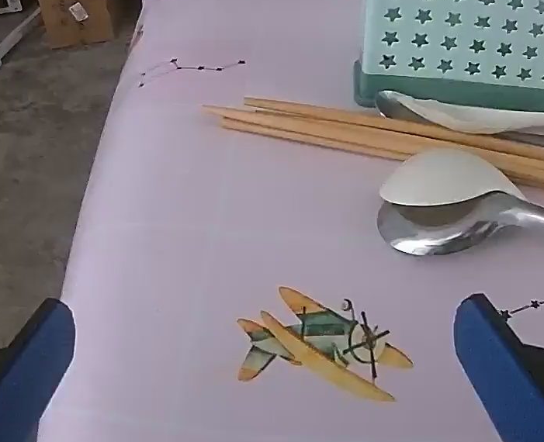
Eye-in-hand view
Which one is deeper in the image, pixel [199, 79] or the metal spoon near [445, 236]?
pixel [199, 79]
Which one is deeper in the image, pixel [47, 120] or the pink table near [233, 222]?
pixel [47, 120]
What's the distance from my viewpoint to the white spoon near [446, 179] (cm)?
21.3 centimeters
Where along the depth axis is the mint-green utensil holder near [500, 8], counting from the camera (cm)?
23.4 centimeters
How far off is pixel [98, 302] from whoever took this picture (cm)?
20.6 centimeters
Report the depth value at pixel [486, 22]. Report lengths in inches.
9.6 inches
